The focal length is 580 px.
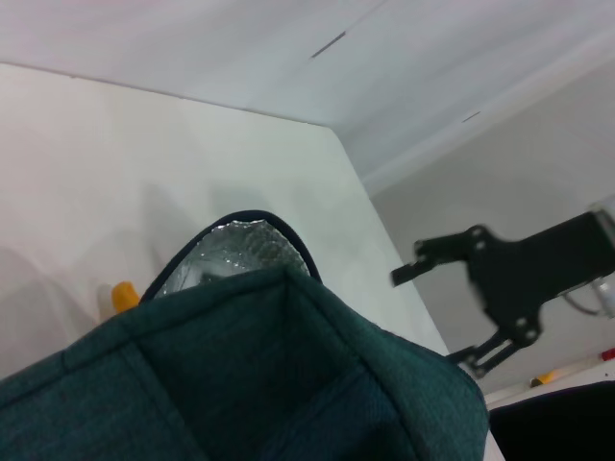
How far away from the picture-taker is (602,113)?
1.297 m

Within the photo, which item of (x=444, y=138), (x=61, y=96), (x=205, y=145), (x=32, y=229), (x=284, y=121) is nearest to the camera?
(x=32, y=229)

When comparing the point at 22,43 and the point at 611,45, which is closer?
the point at 22,43

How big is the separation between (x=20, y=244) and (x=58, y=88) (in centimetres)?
14.5

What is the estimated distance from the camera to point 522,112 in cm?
134.9

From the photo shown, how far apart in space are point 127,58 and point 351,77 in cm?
32.2

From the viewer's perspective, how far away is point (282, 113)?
736mm

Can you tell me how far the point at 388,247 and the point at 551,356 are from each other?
836mm

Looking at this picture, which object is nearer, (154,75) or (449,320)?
(154,75)

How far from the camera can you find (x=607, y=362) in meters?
1.468

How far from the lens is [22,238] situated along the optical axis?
350 millimetres

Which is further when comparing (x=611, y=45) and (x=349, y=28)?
(x=611, y=45)

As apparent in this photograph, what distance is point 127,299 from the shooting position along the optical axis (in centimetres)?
37.1

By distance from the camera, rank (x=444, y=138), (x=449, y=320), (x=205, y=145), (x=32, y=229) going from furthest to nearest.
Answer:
(x=449, y=320) > (x=444, y=138) > (x=205, y=145) > (x=32, y=229)

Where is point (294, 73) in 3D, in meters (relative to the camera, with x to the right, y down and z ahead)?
(-0.007, -0.172, 0.631)

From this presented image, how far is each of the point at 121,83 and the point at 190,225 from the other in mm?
133

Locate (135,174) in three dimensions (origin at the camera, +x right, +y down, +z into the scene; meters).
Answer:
(-0.131, -0.046, 0.464)

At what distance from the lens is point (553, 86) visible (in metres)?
1.259

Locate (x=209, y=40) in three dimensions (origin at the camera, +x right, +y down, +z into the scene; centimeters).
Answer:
(-7.6, -16.0, 49.0)

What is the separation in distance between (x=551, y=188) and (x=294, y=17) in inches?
41.01

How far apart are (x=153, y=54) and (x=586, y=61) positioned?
3.256 ft

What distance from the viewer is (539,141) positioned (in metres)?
1.352

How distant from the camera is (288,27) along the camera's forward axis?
0.526m
